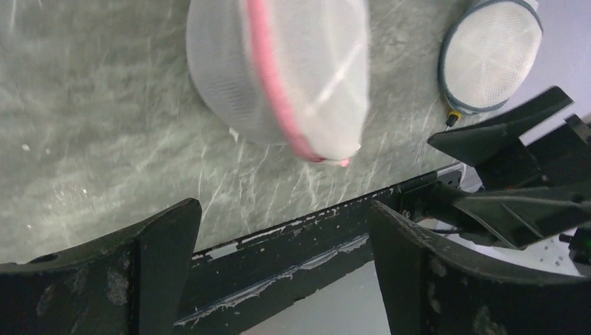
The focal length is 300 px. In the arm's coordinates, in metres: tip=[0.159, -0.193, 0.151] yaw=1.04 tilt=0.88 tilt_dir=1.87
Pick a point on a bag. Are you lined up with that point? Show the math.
Bag: at (277, 51)
Spot straight below the gripper: (182, 153)
Offset right in the image ≈ 0.000 m
Offset up in the image ≈ 0.071 m
Image right, in the arm's axes = (cos(yaw), sin(yaw)) = (cos(1.04), sin(1.04)) = (0.506, 0.862)
Image up, in the arm's axes = (-sin(yaw), cos(yaw)) = (-0.862, 0.506)
Move = offset right × image right + offset up × image up = 0.000 × (0.506, 0.862) + 0.071 × (-0.862, 0.506) = (-0.061, 0.036) m
Target = tip + move = (0.159, -0.193) + (-0.061, 0.036) = (0.098, -0.157) m
Distance to move = √((-0.061)² + 0.036²) = 0.071 m
Lined up (within 0.02 m)? 0.071 ≥ 0.02, so no
